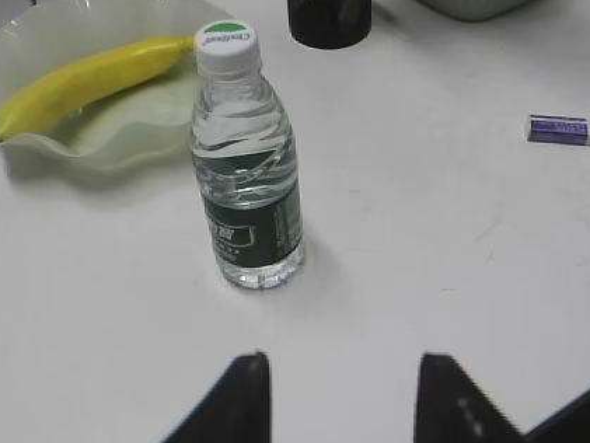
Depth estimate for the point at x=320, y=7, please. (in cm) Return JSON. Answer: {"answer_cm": 59.5}
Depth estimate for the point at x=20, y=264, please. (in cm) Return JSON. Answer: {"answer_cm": 47.0}
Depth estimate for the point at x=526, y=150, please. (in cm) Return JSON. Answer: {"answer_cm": 51.3}
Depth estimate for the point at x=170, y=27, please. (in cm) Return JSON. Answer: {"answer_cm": 60.7}
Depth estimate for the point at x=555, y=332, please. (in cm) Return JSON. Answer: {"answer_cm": 40.6}
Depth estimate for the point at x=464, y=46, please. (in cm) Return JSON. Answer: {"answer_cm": 61.0}
